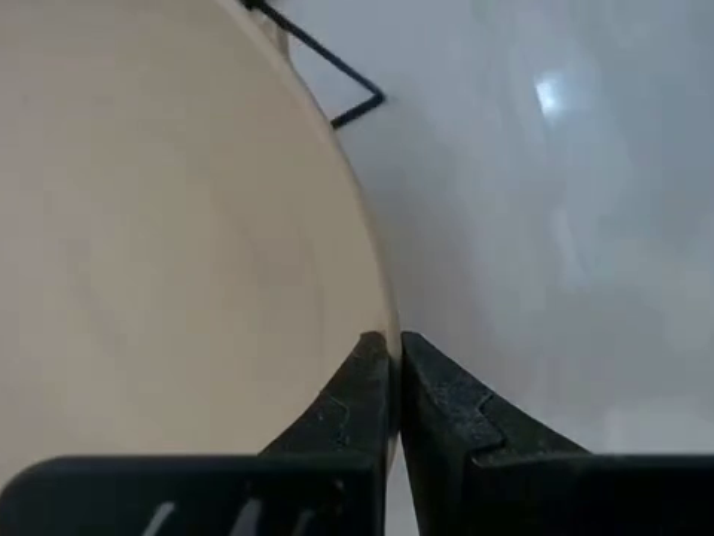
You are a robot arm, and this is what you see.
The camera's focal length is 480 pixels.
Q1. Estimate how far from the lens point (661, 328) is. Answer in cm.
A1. 31 cm

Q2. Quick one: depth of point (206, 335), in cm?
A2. 15 cm

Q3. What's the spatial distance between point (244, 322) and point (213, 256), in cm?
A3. 2 cm

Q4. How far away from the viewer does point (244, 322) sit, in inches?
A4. 6 in

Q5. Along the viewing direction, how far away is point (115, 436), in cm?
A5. 16 cm

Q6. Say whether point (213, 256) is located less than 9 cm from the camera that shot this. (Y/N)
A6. N

